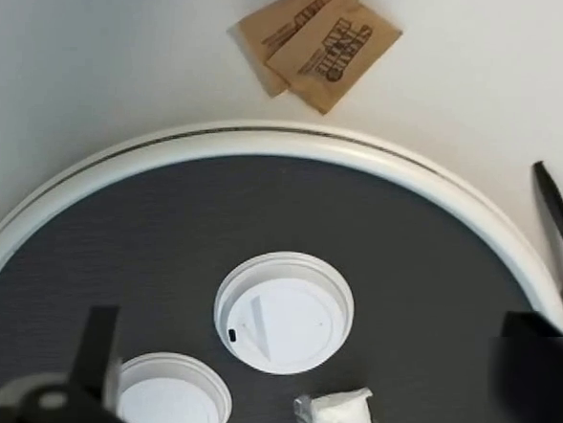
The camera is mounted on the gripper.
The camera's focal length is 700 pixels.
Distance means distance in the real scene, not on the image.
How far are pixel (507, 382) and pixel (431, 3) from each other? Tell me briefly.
Estimated: 291 millimetres.
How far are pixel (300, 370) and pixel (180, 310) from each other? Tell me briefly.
Estimated: 92 millimetres.
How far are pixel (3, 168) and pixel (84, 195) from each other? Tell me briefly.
Estimated: 60 millimetres.
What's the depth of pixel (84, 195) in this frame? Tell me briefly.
Roughly 421 millimetres from the viewpoint.
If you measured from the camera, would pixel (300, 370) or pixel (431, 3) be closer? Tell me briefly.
Pixel (431, 3).
